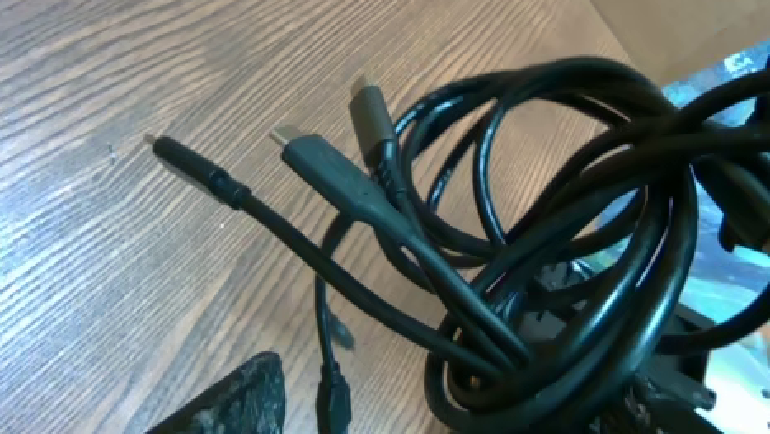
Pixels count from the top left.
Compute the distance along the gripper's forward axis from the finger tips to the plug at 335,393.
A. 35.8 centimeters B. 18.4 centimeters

B.

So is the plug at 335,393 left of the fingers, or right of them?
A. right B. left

B.

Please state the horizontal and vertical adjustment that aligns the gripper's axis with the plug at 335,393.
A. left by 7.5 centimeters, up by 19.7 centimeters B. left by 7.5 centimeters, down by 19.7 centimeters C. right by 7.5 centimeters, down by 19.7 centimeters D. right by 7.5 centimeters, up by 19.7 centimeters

B.

